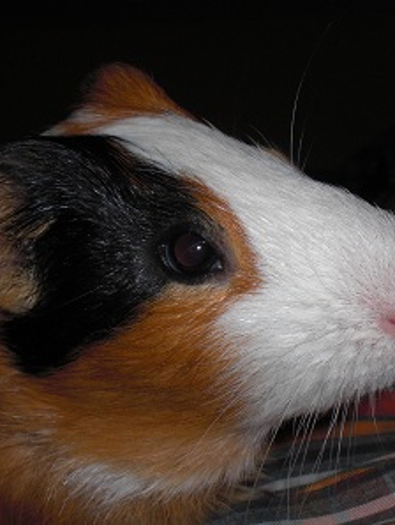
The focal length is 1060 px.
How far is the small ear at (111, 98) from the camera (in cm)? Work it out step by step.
Endpoints: (46, 132), (188, 113)
True size ≈ 3.3 cm
Size in pixels = √((188 − 46)² + (132 − 113)²) = 143 px
Distance from the camera = focal length × true size ÷ size in pixels = 1060 × 3.3 ÷ 143 = 24.5 cm
